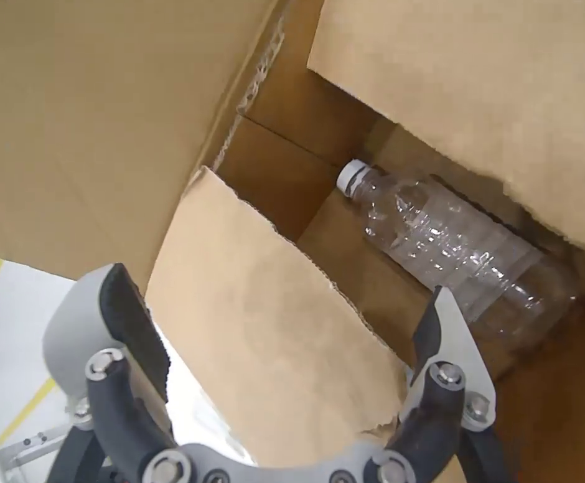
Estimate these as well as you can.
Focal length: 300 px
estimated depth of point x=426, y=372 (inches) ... 3.3
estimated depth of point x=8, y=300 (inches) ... 99.8
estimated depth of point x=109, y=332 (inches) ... 3.4
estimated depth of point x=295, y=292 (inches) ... 6.0
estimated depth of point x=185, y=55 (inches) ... 6.6
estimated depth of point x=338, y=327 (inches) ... 5.5
